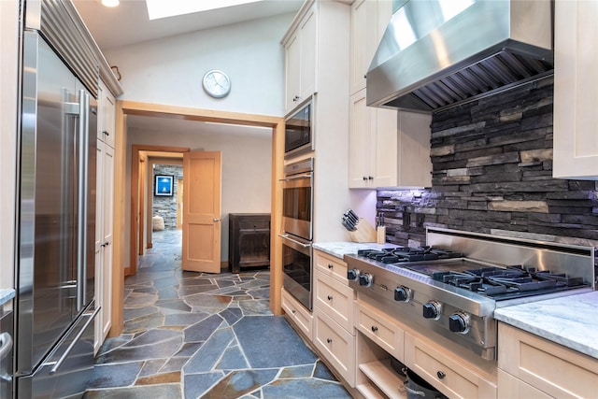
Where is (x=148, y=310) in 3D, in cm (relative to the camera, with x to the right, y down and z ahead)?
(-170, 125, 361)

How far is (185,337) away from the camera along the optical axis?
296cm

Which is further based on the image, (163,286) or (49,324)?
(163,286)

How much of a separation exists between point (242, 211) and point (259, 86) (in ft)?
9.84

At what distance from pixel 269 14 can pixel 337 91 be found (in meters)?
1.38

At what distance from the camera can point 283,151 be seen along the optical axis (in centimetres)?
345

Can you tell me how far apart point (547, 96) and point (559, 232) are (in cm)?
64

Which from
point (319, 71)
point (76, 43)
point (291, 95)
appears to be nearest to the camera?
point (76, 43)

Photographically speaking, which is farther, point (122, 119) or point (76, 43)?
point (122, 119)

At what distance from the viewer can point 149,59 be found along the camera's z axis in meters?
3.04

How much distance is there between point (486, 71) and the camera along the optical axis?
1.60 meters

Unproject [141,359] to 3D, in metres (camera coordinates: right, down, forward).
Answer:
(-1.25, 1.27, 2.55)

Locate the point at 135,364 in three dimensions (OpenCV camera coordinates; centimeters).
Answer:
(-125, 127, 246)

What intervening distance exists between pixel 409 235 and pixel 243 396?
162 centimetres

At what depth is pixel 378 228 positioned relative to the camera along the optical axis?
8.70ft

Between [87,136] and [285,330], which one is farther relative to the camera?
[285,330]

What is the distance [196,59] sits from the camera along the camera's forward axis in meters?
3.20

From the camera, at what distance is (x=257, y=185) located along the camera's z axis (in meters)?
6.04

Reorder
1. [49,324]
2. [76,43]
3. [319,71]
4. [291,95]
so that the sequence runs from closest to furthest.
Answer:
[49,324]
[76,43]
[319,71]
[291,95]

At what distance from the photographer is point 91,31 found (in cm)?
259

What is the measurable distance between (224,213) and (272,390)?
4008 millimetres

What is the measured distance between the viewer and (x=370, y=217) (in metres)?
2.81

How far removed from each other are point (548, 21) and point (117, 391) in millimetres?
3059
